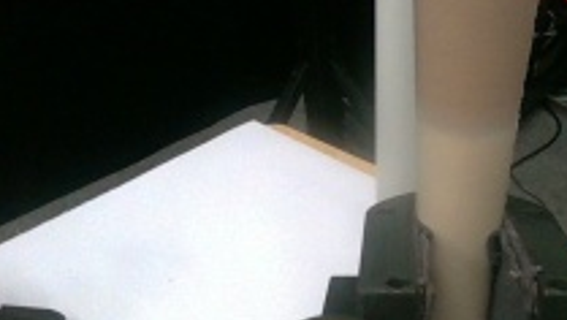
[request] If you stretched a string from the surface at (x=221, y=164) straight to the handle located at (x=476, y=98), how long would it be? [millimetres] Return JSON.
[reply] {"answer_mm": 592}
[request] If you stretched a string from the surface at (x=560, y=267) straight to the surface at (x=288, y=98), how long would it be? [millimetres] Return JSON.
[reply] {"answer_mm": 1627}
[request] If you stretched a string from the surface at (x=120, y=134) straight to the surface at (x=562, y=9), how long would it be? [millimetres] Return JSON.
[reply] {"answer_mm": 1500}
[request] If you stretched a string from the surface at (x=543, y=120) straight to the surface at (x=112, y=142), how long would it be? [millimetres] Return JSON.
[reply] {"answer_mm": 1376}
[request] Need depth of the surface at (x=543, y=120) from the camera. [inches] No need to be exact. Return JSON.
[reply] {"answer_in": 75}
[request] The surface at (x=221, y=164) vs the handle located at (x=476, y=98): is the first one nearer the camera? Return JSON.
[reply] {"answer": false}
